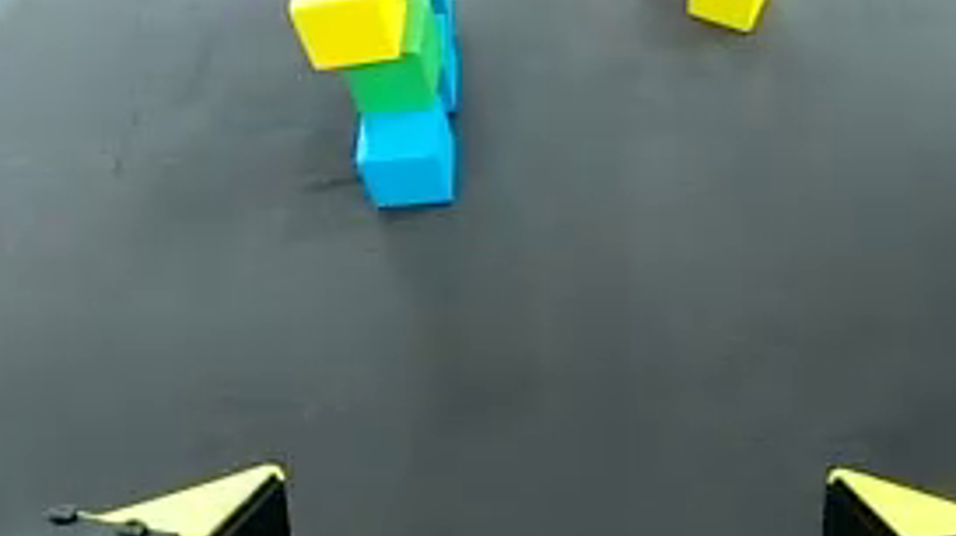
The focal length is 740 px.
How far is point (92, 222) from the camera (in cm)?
29.3
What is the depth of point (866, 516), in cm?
8.8
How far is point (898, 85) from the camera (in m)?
0.301
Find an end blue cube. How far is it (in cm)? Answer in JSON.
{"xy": [404, 152], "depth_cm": 26.1}
